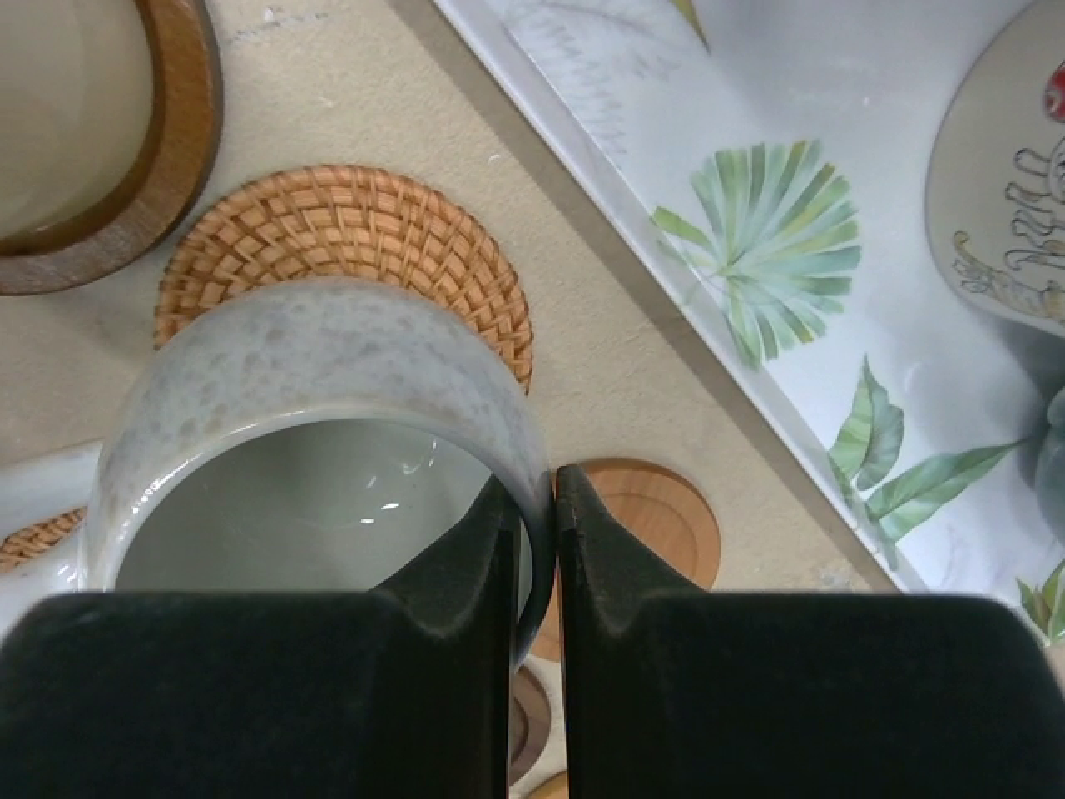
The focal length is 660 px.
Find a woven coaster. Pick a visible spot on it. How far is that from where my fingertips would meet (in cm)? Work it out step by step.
Where the fingertips would meet: pixel (538, 477), depth: about 15.0 cm
Woven coaster: pixel (320, 220), depth: about 17.5 cm
Ahead = object depth - fingertip depth = 17.5 - 15.0 = 2.5 cm
Right of the fingertips: about -5.9 cm
Down from the fingertips: about -6.6 cm
Straight-line distance = sqrt(ahead^2 + right^2 + down^2) = sqrt(2.5^2 + (-5.9)^2 + (-6.6)^2) = 9.2 cm
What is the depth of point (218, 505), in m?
0.16
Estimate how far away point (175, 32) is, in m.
0.15
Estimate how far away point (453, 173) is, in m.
0.18
